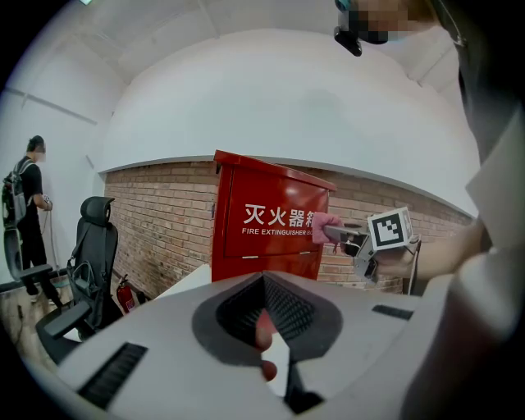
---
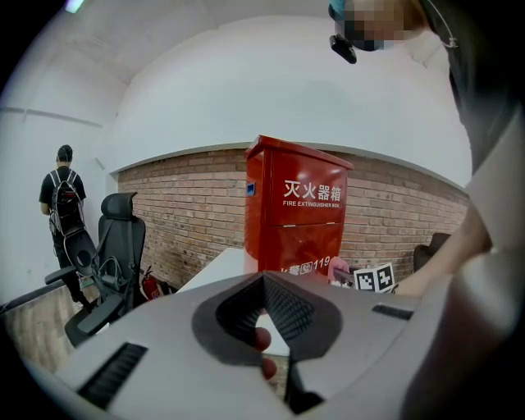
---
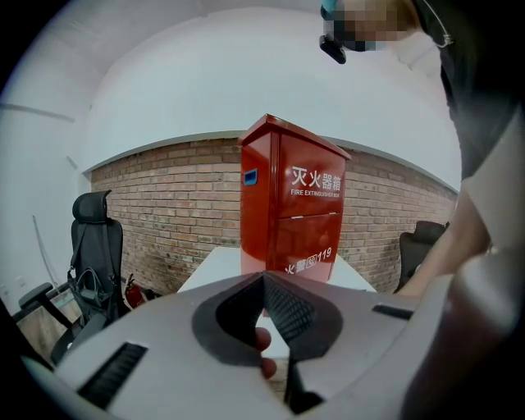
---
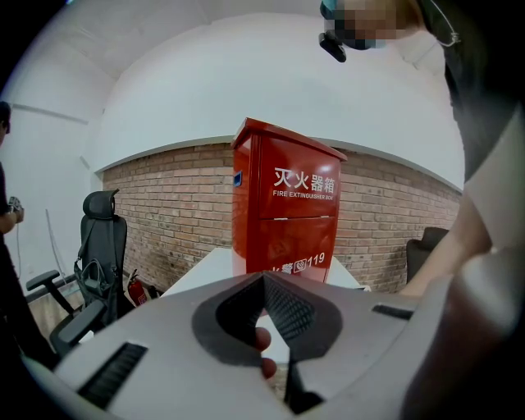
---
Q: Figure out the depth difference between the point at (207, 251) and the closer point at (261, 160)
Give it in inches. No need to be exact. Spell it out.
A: Twenty-three inches.
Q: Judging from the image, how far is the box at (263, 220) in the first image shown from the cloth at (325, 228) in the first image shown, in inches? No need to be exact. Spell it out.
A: Six inches.
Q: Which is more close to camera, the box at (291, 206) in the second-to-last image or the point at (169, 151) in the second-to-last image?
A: The box at (291, 206) in the second-to-last image.
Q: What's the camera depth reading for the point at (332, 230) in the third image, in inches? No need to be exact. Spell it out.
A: Fifteen inches.
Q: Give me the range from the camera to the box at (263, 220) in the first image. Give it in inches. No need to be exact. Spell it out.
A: Eleven inches.
